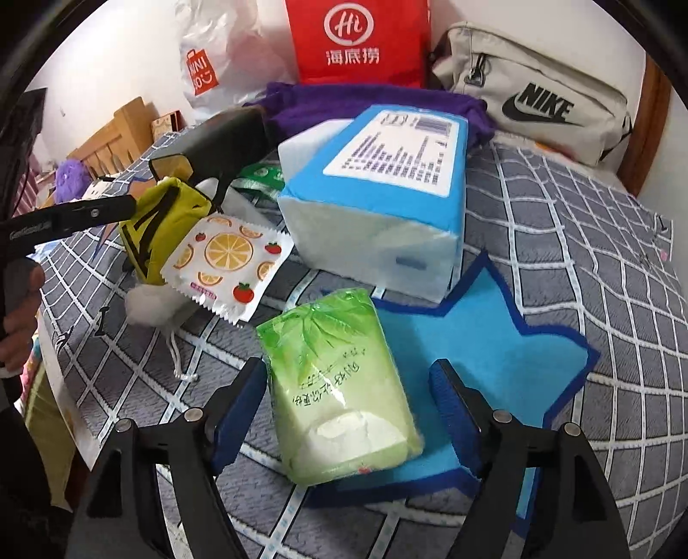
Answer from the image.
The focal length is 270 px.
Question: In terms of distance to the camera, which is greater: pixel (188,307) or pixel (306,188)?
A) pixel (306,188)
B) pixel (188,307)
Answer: B

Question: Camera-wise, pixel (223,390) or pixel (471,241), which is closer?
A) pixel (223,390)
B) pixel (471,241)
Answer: A

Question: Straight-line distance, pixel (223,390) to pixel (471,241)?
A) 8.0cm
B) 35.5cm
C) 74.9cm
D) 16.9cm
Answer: D

